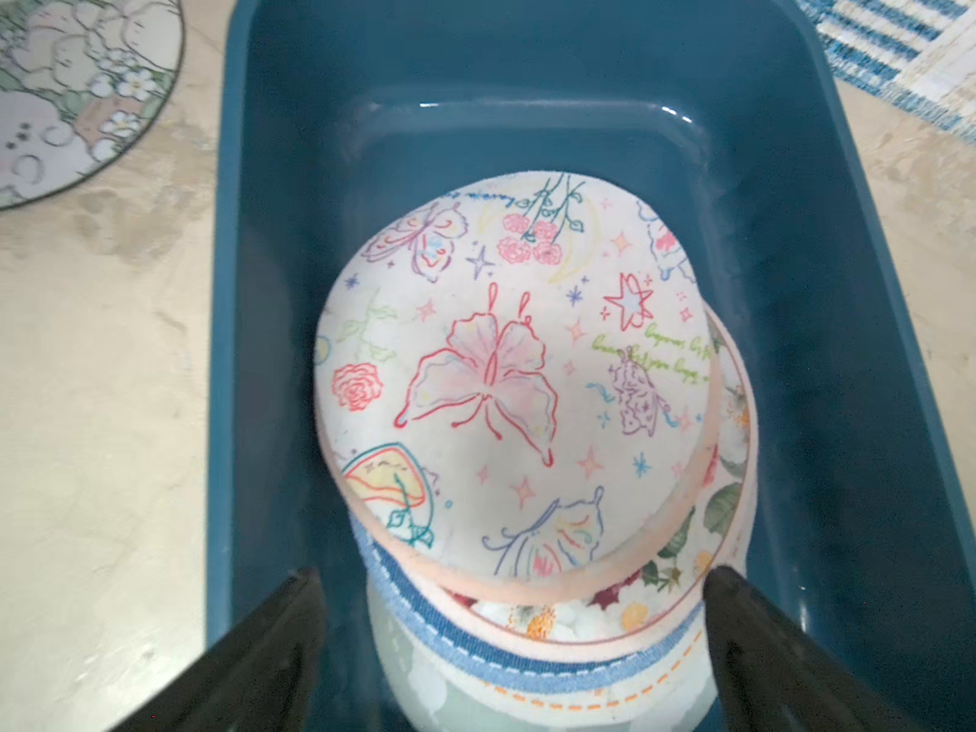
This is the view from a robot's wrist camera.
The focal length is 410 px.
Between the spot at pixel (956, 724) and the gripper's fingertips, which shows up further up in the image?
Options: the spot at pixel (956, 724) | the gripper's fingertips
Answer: the gripper's fingertips
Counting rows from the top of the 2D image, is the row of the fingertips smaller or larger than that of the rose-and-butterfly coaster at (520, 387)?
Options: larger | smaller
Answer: larger
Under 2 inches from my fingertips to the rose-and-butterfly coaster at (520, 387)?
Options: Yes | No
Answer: No
